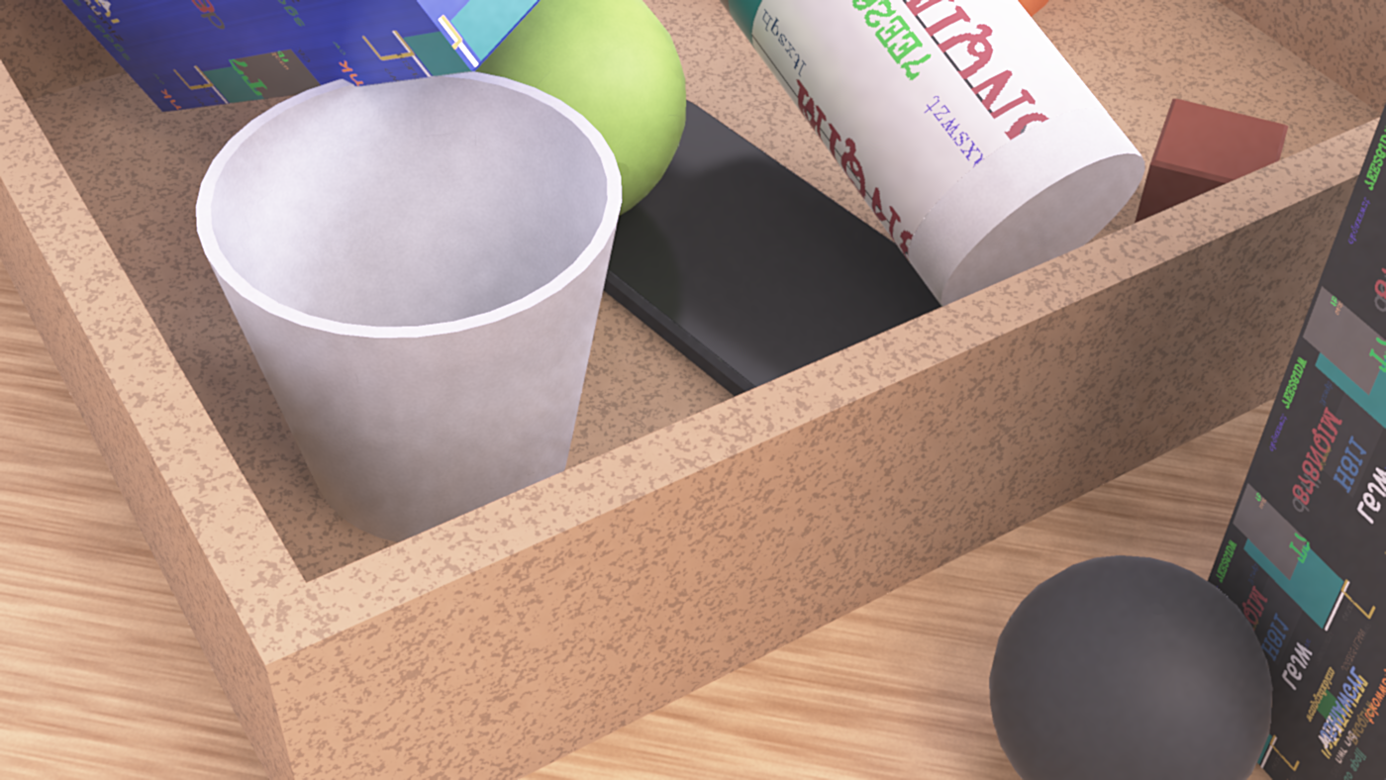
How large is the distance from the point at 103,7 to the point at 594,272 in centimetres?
17.9

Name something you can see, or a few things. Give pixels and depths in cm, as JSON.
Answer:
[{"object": "cup", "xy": [418, 251], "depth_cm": 44.0}]

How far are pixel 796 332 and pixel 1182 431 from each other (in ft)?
0.33

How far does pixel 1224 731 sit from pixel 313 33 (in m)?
0.25

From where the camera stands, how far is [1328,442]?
0.33 m

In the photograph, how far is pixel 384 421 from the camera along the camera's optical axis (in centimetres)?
37.6

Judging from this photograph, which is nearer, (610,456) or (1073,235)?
(610,456)

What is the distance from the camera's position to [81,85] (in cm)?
54.3

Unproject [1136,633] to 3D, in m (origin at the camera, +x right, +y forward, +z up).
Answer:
(0.086, 0.340, -0.047)

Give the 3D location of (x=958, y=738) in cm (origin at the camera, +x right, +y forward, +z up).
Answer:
(5.9, 38.8, -7.7)

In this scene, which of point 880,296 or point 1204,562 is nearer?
point 1204,562

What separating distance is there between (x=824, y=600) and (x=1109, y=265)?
0.10m

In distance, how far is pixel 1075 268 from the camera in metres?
0.39

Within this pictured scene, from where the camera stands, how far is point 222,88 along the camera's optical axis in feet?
1.50

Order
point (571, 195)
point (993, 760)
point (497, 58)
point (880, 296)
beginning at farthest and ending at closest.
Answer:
1. point (880, 296)
2. point (497, 58)
3. point (571, 195)
4. point (993, 760)

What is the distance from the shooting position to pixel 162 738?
0.38 metres

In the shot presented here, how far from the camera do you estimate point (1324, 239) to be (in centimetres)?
42.2

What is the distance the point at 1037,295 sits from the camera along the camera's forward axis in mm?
379
